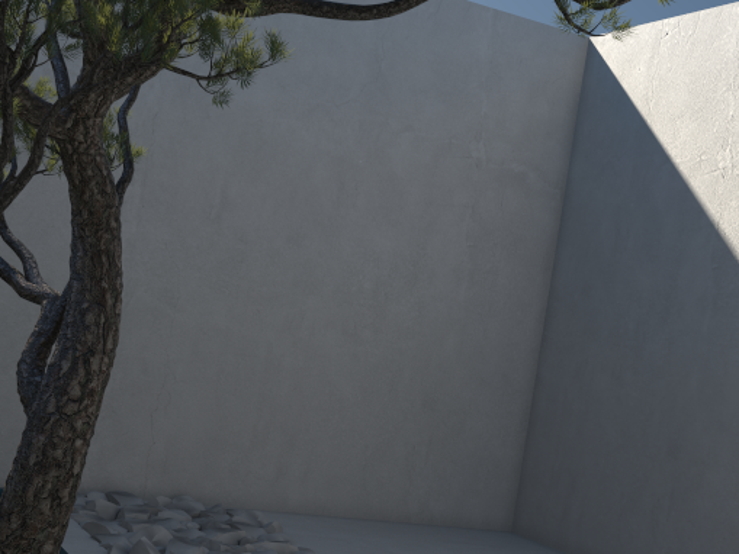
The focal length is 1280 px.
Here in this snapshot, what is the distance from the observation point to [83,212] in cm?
308

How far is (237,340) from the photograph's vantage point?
6.27 metres

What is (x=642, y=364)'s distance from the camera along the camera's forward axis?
20.2ft

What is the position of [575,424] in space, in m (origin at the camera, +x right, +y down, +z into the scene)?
(1.07, 0.76, 6.59)

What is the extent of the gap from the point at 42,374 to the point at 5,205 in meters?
0.68

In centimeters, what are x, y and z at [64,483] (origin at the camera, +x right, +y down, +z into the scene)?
(-69, 47, 291)

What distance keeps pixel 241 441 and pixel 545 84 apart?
2524 millimetres

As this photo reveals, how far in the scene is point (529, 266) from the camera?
22.8 feet

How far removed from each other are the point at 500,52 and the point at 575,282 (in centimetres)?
129

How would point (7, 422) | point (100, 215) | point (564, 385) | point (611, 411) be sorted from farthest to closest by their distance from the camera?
point (564, 385) > point (611, 411) > point (7, 422) > point (100, 215)

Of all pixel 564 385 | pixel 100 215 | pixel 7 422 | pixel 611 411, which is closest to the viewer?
pixel 100 215

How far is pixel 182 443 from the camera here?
617 centimetres

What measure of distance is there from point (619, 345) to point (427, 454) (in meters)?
1.17

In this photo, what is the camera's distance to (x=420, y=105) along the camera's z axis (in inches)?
262

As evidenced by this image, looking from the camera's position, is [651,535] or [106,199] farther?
[651,535]

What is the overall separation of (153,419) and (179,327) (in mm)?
456

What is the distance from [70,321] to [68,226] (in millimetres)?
2979

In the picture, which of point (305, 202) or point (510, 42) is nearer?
point (305, 202)

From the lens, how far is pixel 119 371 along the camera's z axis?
603cm

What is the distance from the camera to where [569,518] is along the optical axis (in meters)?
6.49

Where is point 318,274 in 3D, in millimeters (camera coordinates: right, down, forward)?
(-253, -10, 6440)

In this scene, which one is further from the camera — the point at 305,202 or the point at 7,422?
the point at 305,202

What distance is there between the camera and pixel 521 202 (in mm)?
6927
